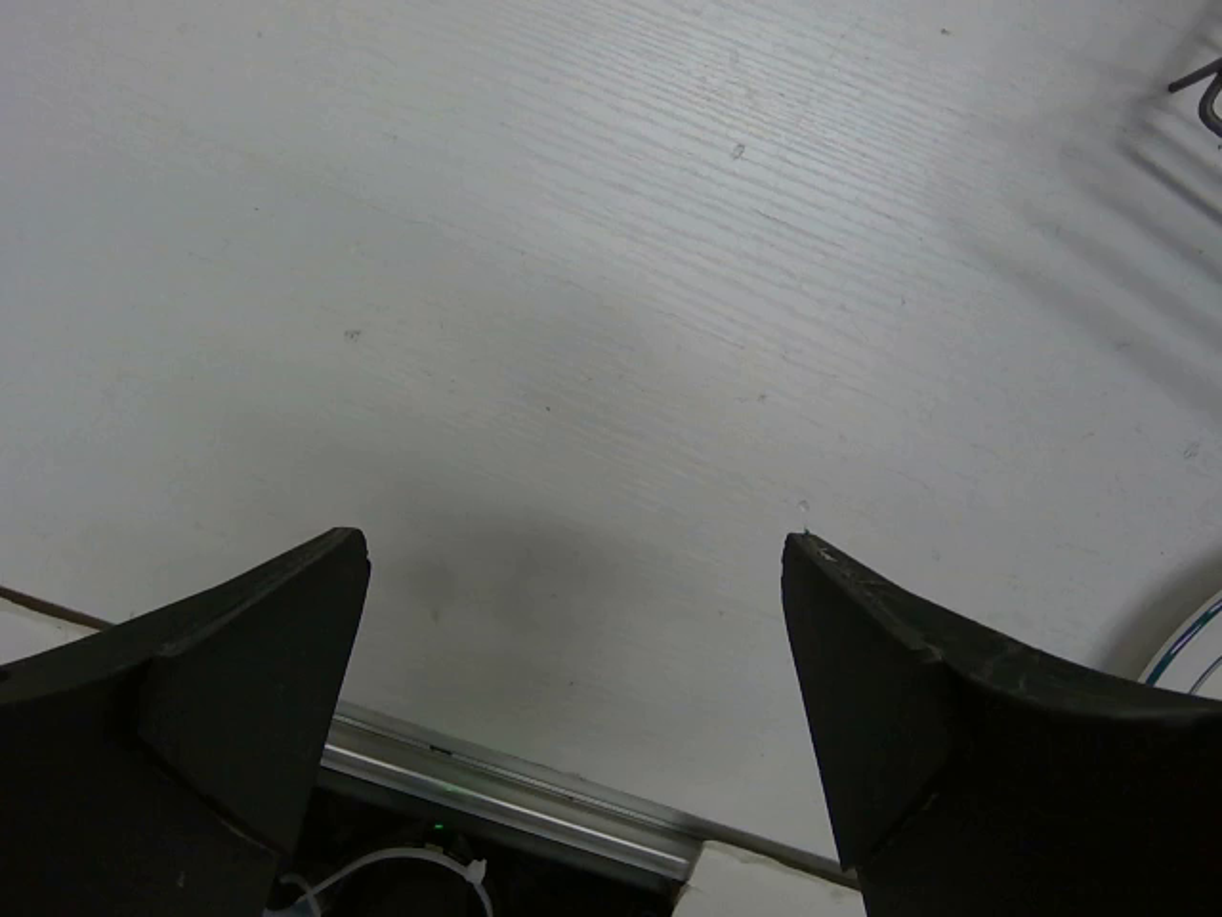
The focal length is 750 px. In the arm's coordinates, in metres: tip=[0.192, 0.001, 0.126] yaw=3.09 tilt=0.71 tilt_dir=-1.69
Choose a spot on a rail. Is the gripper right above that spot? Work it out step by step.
Rail: pixel (516, 803)
Spot straight below the gripper: (565, 453)
Error right in the picture ≈ -0.021 m
Error up in the picture ≈ -0.141 m
Picture right, in the arm's axes = (cos(yaw), sin(yaw)) = (cos(3.09), sin(3.09)) = (-0.999, 0.052)
Picture up, in the arm's axes = (-sin(yaw), cos(yaw)) = (-0.052, -0.999)
Move = error right × picture right + error up × picture up = -0.021 × (-0.999, 0.052) + (-0.141) × (-0.052, -0.999) = (0.028, 0.140) m
New position = tip + move = (0.192, 0.001) + (0.028, 0.140) = (0.220, 0.141) m
Length of the move = √(0.028² + 0.140²) = 0.143 m
Lined up (within 0.02 m)? 0.143 ≥ 0.02, so no
